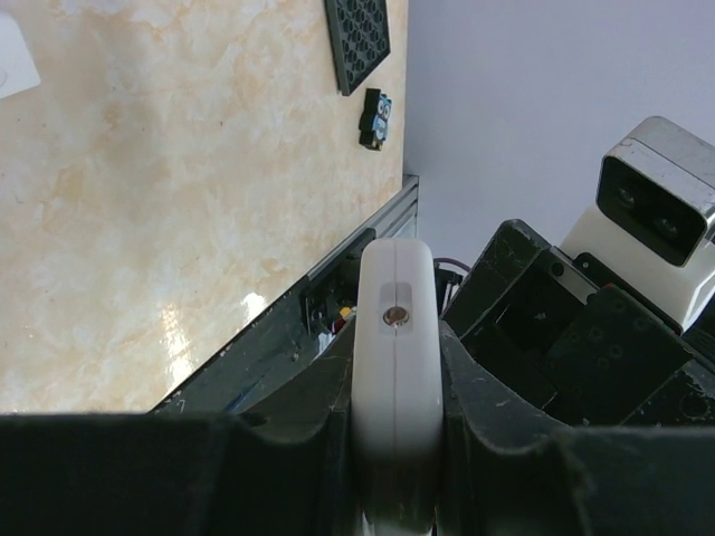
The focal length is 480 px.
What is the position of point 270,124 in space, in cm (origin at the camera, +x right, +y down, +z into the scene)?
(-7.6, -12.8, 43.7)

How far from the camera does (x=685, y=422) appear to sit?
6.15 inches

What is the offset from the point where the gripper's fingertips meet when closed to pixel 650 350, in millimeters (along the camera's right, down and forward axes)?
(99, 12, 25)

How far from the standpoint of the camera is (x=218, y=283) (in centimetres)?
41.4

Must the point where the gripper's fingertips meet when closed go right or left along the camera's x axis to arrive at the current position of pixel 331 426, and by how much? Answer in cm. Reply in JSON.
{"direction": "left", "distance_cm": 1.7}

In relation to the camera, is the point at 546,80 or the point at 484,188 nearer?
the point at 546,80

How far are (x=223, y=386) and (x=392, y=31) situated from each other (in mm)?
495

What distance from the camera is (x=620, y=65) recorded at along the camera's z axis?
2.105 ft

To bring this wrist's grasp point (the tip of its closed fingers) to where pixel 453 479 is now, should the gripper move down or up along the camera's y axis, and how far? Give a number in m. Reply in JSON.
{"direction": "down", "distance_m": 0.017}

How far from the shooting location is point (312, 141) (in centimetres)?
50.8

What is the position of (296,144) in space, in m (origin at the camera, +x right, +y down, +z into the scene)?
(-0.059, -0.122, 0.482)

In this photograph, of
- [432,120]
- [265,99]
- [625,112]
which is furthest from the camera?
[432,120]

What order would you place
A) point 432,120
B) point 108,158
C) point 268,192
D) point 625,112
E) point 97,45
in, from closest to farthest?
point 97,45
point 108,158
point 268,192
point 625,112
point 432,120

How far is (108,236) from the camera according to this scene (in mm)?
308

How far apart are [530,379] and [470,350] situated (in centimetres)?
2.8

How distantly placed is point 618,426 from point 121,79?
0.32 meters

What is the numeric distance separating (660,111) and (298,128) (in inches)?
20.44

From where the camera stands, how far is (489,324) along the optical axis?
0.21m

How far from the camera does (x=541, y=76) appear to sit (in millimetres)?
693

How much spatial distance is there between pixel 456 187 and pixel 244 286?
0.49 meters

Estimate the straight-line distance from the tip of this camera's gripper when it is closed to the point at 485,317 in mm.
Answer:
67

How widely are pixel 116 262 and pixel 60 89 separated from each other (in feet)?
0.34

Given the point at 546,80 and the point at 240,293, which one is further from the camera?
the point at 546,80

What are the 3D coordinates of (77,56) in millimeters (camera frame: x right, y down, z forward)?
(-148, -113, 268)

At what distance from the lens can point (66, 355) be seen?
298 mm

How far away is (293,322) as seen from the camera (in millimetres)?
540

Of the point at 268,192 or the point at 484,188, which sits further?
the point at 484,188
